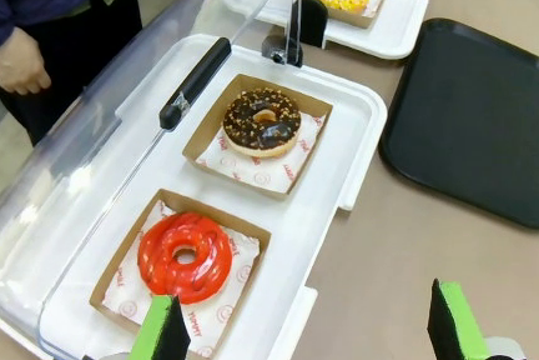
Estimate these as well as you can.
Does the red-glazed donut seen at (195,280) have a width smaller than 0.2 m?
yes

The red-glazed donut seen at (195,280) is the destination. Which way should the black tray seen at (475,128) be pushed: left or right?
left

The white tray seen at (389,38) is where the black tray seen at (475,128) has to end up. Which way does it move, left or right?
left

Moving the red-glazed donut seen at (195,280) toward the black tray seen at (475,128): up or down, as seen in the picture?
up

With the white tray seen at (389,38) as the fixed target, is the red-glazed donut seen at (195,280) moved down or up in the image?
up

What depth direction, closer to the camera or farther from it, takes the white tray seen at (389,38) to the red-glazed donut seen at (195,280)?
closer

